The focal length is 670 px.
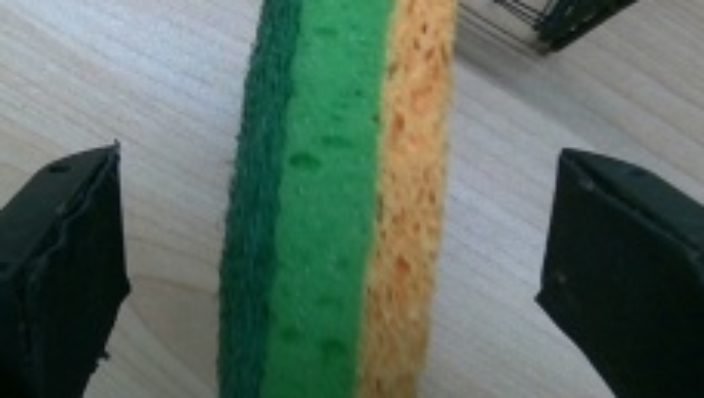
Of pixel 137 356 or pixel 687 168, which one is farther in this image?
pixel 687 168

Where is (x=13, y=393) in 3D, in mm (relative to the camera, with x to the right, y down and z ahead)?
(-35, 20, 68)

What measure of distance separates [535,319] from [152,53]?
5.05 inches

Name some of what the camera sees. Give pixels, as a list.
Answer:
- sponge (335, 161)

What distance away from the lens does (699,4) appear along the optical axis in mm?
202

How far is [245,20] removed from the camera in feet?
0.612

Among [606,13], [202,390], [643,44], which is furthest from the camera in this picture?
[643,44]

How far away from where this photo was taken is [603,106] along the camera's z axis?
0.197 m

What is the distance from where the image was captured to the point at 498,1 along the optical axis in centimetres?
19.5

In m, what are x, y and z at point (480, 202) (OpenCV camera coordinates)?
(0.035, 0.000, 0.191)

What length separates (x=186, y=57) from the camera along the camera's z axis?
0.603 feet

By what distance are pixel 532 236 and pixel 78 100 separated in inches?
5.18

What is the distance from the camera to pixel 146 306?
7.04 inches

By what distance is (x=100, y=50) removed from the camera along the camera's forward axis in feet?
0.595

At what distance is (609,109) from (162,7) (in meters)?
0.130

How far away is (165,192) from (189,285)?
0.086 ft

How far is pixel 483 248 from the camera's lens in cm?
19.0

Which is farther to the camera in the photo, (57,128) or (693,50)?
(693,50)
